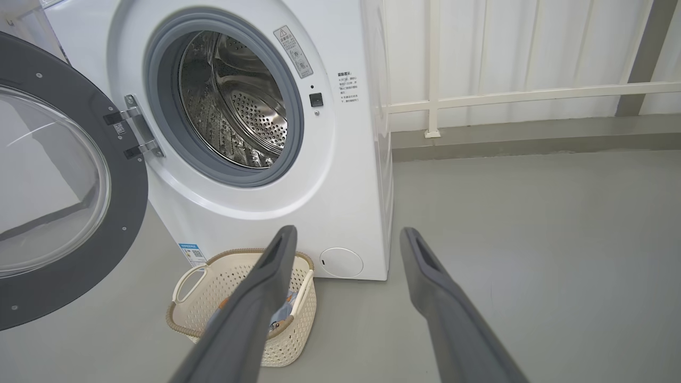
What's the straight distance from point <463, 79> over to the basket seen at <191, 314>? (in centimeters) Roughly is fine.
126
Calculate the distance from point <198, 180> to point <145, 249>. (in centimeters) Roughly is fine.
58
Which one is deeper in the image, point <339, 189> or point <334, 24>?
point <339, 189>
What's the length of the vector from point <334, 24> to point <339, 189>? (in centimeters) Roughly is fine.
28
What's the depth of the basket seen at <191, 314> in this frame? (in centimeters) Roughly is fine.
56
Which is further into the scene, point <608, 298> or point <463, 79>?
point <463, 79>
